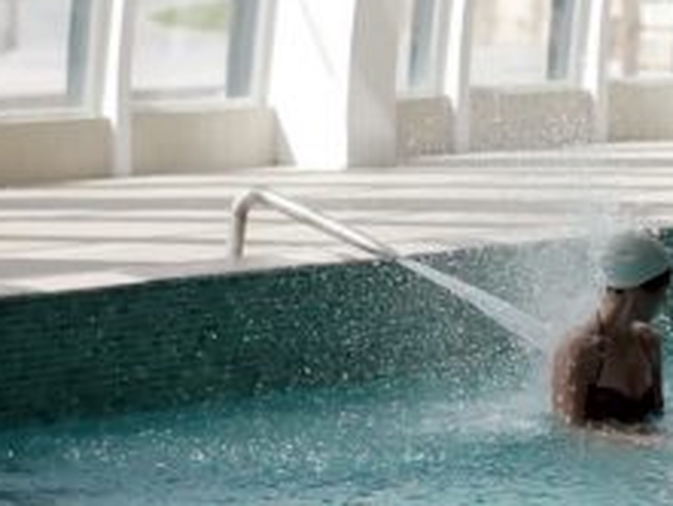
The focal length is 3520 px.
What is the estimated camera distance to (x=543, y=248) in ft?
45.0

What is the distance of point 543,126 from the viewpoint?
19.8m

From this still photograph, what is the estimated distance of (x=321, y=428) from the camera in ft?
36.7

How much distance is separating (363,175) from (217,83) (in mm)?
1132

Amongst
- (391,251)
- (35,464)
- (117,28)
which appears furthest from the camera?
(117,28)

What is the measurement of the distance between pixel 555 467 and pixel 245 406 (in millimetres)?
1960

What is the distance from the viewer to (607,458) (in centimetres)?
1021

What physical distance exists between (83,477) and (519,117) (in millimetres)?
9835

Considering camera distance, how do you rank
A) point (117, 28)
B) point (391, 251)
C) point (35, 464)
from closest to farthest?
point (35, 464) < point (391, 251) < point (117, 28)

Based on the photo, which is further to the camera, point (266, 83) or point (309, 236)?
point (266, 83)

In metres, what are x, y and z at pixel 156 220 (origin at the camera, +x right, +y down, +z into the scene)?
(-0.75, -0.13, 14.79)

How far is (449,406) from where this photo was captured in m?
11.5

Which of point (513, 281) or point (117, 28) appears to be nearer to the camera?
point (513, 281)

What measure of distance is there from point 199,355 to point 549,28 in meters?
8.74

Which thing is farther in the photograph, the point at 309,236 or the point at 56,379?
the point at 309,236

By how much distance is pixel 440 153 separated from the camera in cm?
1902

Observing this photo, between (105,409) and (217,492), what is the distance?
1.68 m

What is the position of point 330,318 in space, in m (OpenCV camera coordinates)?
(-0.02, 0.23, 12.23)

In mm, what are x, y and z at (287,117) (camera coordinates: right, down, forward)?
(-248, -694, 18121)

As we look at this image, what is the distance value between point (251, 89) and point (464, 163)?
1.22m

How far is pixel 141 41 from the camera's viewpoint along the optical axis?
58.8 ft

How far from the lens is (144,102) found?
1793cm

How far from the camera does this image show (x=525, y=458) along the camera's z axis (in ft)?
33.5
